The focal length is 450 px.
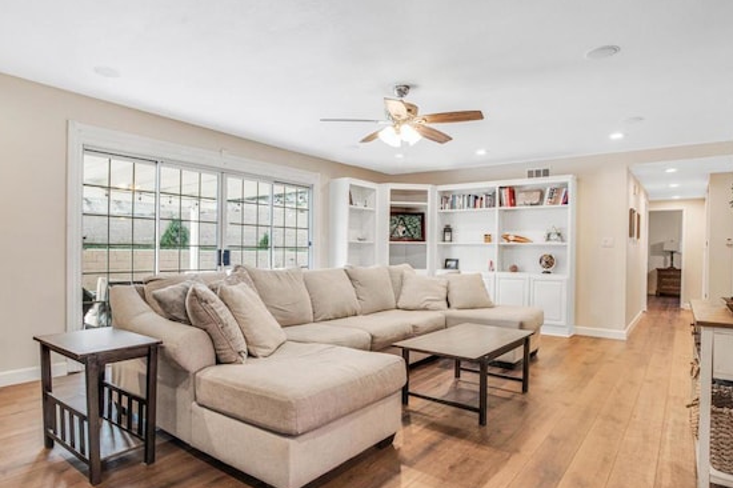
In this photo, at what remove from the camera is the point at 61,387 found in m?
3.37

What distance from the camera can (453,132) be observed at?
16.4 ft

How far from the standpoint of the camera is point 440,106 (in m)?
4.05

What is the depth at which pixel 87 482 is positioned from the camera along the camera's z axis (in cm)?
202

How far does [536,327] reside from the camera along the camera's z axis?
4.41 meters

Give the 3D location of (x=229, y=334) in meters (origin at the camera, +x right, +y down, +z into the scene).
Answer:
(-0.73, 0.48, 2.35)

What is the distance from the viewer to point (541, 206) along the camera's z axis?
20.3ft

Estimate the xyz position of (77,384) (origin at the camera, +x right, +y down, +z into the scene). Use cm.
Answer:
(-227, 111, 345)

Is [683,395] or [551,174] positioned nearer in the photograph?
[683,395]

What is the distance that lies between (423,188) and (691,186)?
4567 millimetres

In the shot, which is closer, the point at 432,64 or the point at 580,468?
the point at 580,468

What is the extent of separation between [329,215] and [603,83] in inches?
151

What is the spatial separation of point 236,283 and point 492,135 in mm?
3416

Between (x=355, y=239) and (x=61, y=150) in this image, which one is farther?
(x=355, y=239)

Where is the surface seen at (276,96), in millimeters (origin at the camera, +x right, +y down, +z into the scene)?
(-772, -1256, 3856)

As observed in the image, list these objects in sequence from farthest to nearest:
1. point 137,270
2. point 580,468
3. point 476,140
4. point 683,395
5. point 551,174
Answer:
point 551,174
point 476,140
point 137,270
point 683,395
point 580,468

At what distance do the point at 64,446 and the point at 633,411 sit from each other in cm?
347

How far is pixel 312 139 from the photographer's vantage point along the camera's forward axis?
531 cm

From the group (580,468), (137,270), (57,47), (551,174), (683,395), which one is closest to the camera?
(580,468)

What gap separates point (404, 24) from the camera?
2608mm

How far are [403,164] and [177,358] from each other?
527 cm

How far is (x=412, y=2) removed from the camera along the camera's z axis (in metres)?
2.37

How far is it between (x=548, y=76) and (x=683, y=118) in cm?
192
